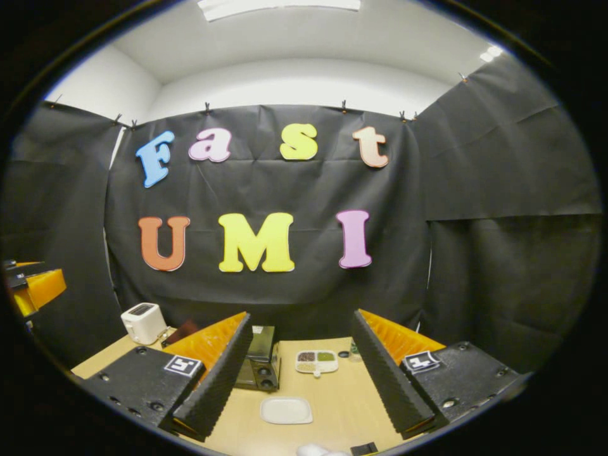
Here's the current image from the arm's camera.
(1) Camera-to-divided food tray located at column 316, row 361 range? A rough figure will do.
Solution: Roughly 24 in.
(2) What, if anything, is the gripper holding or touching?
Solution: Nothing
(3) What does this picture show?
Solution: A fisheye view past a gripper's two open jaws shows a wooden table with a white toaster, a dark oven-like appliance and pale dishes, in front of black curtains with colorful letters spelling "Fast UMI".
